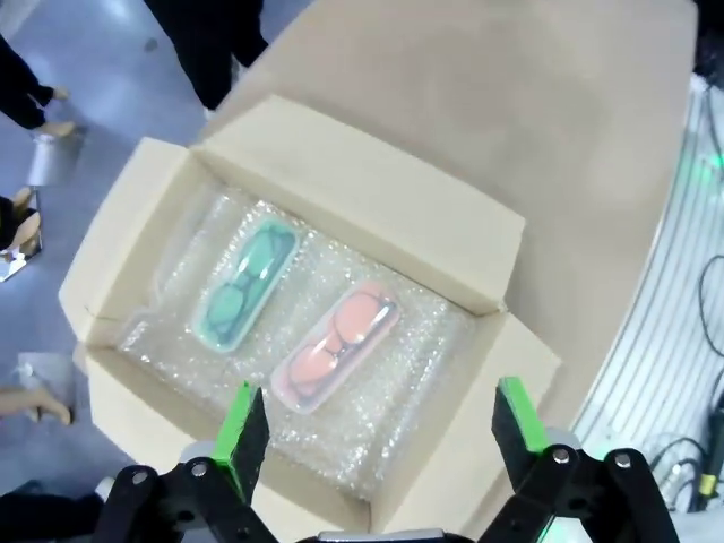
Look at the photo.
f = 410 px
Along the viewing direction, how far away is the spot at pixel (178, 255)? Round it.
47 cm
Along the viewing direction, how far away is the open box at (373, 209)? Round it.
39 cm
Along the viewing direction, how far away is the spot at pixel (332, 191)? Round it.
39 cm
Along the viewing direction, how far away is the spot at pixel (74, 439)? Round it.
130 cm
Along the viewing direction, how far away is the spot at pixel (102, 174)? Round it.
145 cm
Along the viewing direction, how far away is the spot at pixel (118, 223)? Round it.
40 cm
